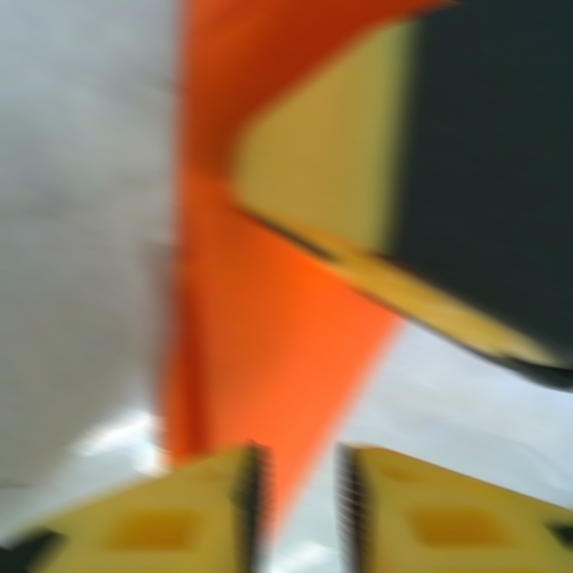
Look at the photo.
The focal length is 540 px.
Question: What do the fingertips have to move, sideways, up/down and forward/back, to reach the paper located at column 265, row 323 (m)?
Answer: left: 0.009 m, up: 0.007 m, forward: 0.038 m

